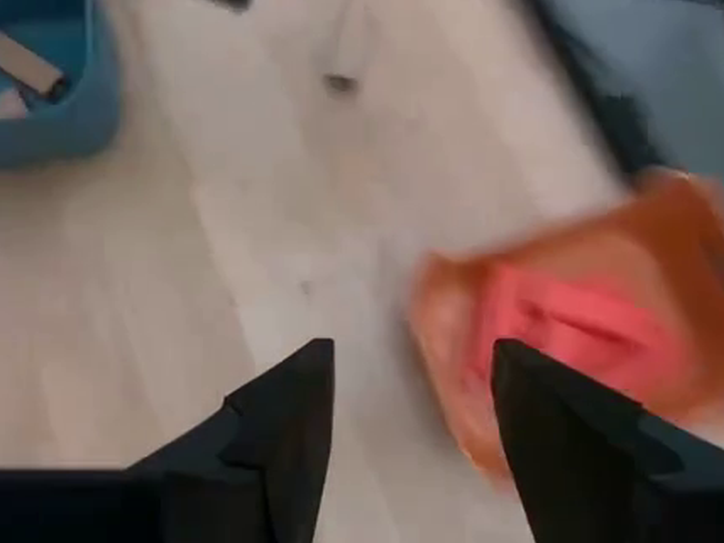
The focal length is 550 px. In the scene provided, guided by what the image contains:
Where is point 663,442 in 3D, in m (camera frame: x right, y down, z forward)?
(0.036, 0.020, 0.064)

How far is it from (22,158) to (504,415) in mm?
368

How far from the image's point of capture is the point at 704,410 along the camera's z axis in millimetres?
308

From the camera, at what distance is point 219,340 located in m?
0.350

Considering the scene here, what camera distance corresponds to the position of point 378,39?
392mm

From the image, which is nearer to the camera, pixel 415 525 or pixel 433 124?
pixel 415 525

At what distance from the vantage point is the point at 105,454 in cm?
33.5

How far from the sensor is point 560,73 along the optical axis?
39.1 centimetres

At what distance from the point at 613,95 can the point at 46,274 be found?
1.338 feet

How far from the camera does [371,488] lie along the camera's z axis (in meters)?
0.338

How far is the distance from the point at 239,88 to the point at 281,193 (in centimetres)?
8.4

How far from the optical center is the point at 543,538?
0.083 m

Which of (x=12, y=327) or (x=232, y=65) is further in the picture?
(x=232, y=65)

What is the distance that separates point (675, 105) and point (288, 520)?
42.5 centimetres

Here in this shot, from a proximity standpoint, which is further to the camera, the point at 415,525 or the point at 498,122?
the point at 498,122

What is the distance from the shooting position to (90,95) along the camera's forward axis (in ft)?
1.048

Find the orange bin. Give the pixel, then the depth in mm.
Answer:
(601, 337), 329 mm

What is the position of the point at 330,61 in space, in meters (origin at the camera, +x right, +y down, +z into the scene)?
(-0.022, -0.151, 0.388)
